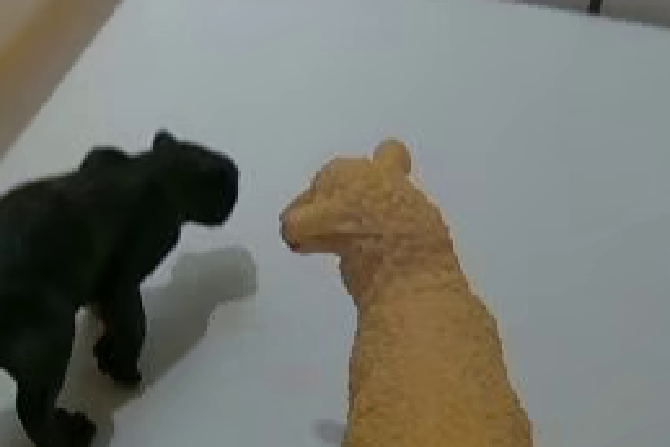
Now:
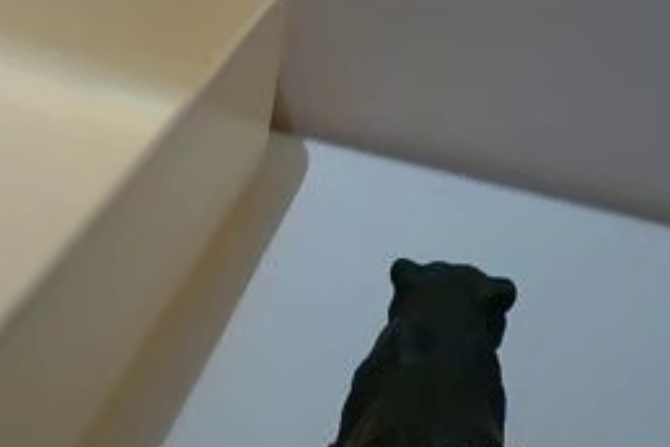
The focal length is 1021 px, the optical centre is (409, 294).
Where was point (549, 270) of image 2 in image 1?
[391, 41]
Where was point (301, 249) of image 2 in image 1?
[138, 31]
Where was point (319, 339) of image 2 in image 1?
[152, 104]
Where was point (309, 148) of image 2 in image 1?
out of view
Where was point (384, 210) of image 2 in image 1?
out of view
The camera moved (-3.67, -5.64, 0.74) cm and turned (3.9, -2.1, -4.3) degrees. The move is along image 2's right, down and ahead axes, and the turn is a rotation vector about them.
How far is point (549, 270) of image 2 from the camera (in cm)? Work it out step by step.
In image 1: (391, 41)
Lens distortion: small
Without the rotation = (391, 41) rotated by (-3.9, 2.1, 4.3) degrees = (445, 114)
Parallax in y = 114 - 270 = -156 px
Pixels from centre = 114 - 294 = -180 px
Depth = (focal length × move down - pixels from centre × move ahead) / parallax = (1021 × (-5.64) - (-180) × 0.74) / (-156) = (-5758.44 - (-133.2)) / (-156) = -5625.24 / (-156) = 36.1 cm
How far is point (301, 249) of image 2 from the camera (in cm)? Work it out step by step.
In image 1: (138, 31)
Lens distortion: small
Without the rotation = (138, 31) rotated by (-3.9, 2.1, 4.3) degrees = (199, 88)
Parallax in y = 88 - 249 = -161 px
Pixels from centre = 88 - 294 = -206 px
Depth = (focal length × move down - pixels from centre × move ahead) / parallax = (1021 × (-5.64) - (-206) × 0.74) / (-161) = (-5758.44 - (-152.44)) / (-161) = -5606 / (-161) = 34.8 cm
